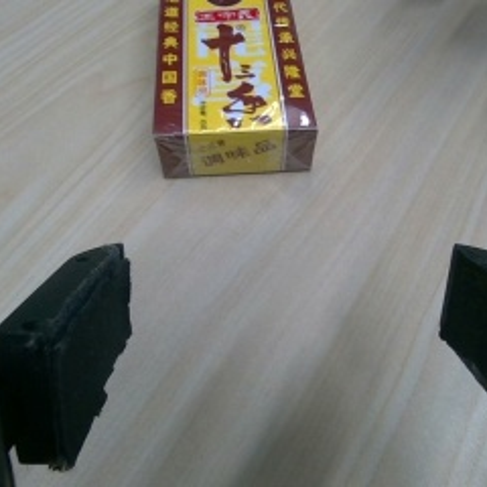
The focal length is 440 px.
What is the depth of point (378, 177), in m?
0.177
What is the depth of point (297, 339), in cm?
14.3
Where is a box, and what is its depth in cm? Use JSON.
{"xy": [234, 86], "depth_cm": 16.9}
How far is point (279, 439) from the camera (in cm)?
12.8
